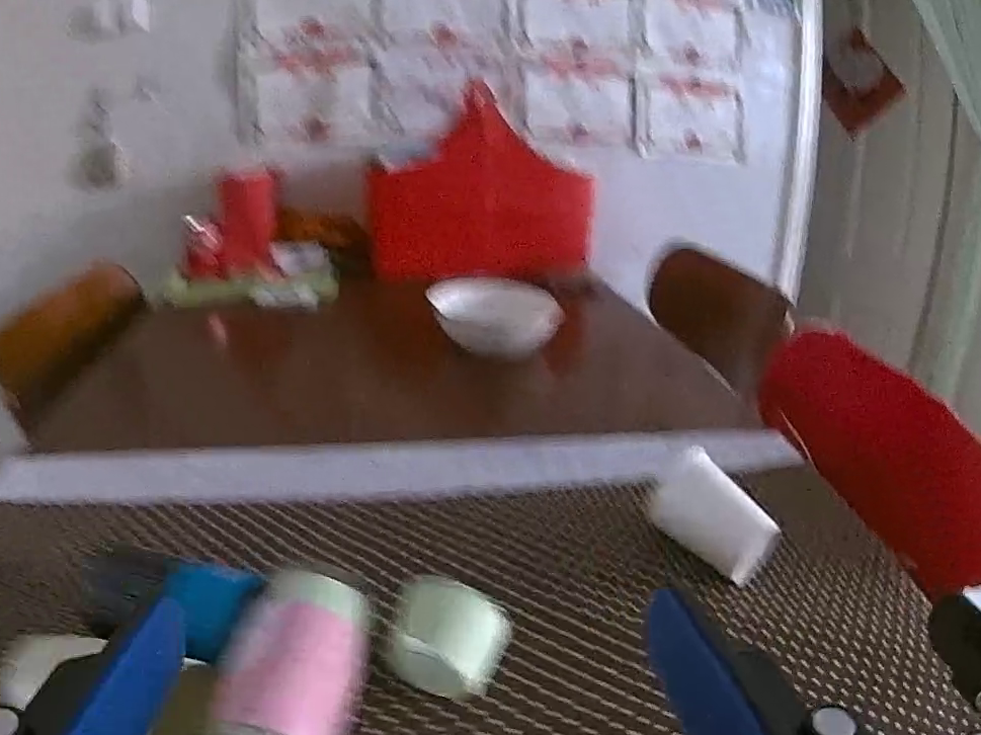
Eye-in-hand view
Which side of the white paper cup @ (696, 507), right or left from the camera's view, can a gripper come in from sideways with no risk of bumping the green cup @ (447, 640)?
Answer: right
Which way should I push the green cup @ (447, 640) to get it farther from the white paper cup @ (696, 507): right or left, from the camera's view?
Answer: left
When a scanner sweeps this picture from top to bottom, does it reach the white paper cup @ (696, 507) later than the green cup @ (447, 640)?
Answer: no
